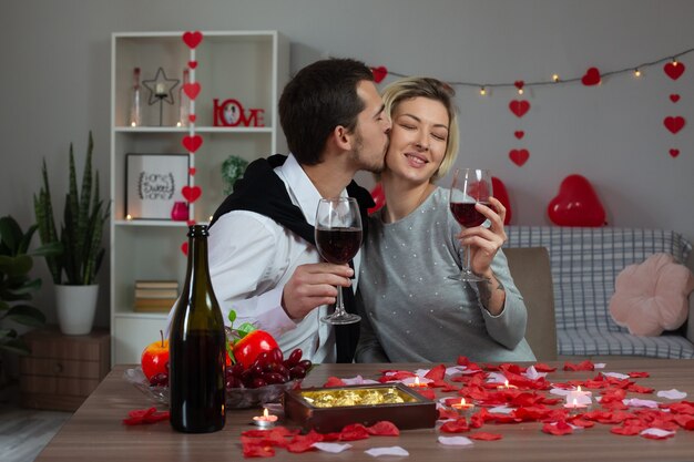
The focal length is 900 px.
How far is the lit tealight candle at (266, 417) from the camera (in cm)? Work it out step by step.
Opposite edges: (258, 428), (274, 414)
True span ≈ 3.3 cm
Apparent span = √((274 − 258)² + (428 − 414)²) = 21 px
Depth = focal length × true span ÷ apparent span = 900 × 3.3 ÷ 21 = 141.4 cm
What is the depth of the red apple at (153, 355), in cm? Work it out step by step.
Opposite edges: (160, 330), (160, 375)
True span ≈ 7.6 cm
Apparent span = 375 − 330 = 45 px
Depth = focal length × true span ÷ apparent span = 900 × 7.6 ÷ 45 = 152.0 cm
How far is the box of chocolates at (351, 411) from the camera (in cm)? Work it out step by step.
Opposite edges: (283, 410), (436, 405)
True span ≈ 23.1 cm
Apparent span = √((436 − 283)² + (410 − 405)²) = 153 px
Depth = focal length × true span ÷ apparent span = 900 × 23.1 ÷ 153 = 135.9 cm
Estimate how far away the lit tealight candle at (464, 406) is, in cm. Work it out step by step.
Opposite edges: (454, 401), (471, 412)
True span ≈ 3.4 cm
Apparent span = √((471 − 454)² + (412 − 401)²) = 20 px
Depth = focal length × true span ÷ apparent span = 900 × 3.4 ÷ 20 = 153.0 cm
